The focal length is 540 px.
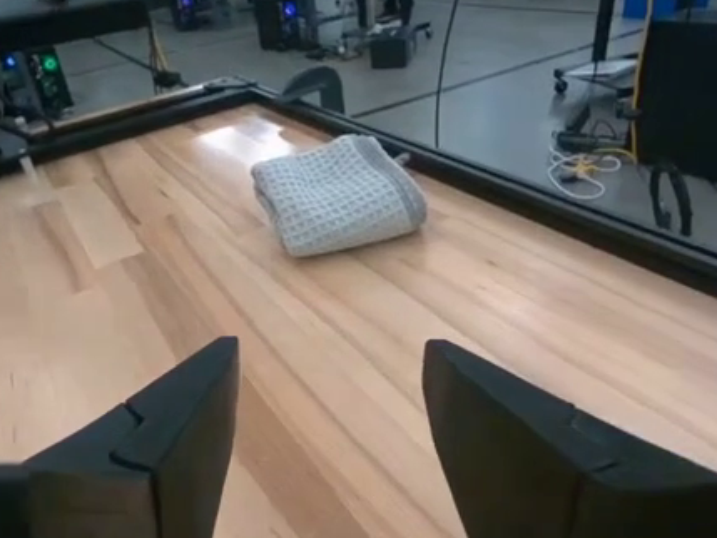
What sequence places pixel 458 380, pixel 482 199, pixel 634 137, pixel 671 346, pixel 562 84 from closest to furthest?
1. pixel 458 380
2. pixel 671 346
3. pixel 482 199
4. pixel 634 137
5. pixel 562 84

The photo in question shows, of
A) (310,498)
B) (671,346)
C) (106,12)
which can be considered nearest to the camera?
(310,498)

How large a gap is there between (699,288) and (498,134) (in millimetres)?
2583

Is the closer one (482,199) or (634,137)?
(482,199)

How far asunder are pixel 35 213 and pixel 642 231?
0.51 meters

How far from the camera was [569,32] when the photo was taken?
420.0 centimetres

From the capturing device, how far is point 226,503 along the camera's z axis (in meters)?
0.22

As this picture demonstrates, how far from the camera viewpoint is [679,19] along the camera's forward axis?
83.06 inches

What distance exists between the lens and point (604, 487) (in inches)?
2.37

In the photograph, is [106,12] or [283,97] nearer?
[283,97]

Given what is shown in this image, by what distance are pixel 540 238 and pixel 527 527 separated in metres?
0.34

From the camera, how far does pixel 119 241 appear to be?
0.43 m

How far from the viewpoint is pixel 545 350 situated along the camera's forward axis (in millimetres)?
294

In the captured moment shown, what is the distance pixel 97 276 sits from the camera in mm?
385

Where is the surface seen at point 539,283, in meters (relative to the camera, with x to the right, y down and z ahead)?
(0.108, 0.009, 0.344)

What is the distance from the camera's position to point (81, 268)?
0.40 metres

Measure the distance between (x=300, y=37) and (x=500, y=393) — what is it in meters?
5.12

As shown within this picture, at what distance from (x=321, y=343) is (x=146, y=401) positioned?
0.24m

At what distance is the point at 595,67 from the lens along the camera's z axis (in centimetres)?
303.5

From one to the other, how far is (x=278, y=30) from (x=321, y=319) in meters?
4.93

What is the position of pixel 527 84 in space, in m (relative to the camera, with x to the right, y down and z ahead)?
(1.017, -1.129, 3.432)

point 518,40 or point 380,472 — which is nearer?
point 380,472

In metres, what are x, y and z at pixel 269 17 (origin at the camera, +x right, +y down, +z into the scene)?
(-0.784, -2.213, 4.682)
